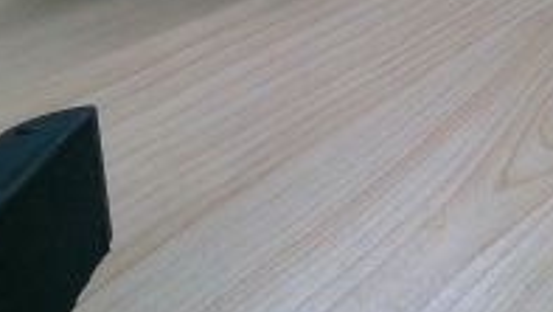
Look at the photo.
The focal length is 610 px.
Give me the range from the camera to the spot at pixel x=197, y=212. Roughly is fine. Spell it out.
Eight inches

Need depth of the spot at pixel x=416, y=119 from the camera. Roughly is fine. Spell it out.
Nine inches

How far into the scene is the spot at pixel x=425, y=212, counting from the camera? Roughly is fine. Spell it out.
Eight inches

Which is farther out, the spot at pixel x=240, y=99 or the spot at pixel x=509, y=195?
The spot at pixel x=240, y=99

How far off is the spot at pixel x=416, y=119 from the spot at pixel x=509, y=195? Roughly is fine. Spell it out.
Two inches

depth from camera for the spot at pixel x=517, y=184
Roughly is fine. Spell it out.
Eight inches

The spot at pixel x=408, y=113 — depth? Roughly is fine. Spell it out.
Nine inches

